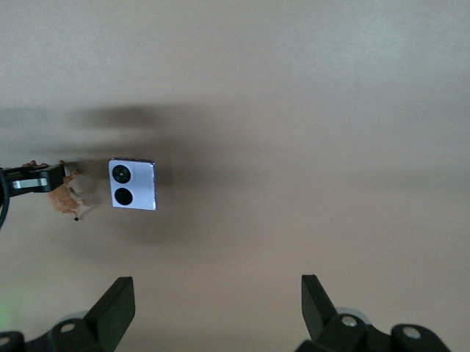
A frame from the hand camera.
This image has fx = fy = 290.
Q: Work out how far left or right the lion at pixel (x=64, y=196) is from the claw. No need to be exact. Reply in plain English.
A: Compared with the fingertips, the lion at pixel (x=64, y=196) sits off to the side by 27 cm to the left.
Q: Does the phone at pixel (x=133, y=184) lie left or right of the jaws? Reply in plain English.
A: Horizontally, the phone at pixel (x=133, y=184) is offset from the gripper to the left.
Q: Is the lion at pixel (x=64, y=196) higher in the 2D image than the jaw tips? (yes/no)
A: Yes.
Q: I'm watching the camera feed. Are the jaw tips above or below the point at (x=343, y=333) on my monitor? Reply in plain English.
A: In the frame, the jaw tips are above the point at (x=343, y=333).
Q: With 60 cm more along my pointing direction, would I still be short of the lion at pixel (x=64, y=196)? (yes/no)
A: no
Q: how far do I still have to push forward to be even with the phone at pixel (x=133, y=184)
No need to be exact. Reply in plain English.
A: Ignoring sideways offset, the phone at pixel (x=133, y=184) is ahead of the fingertips along the gripper's axis by 30 cm.
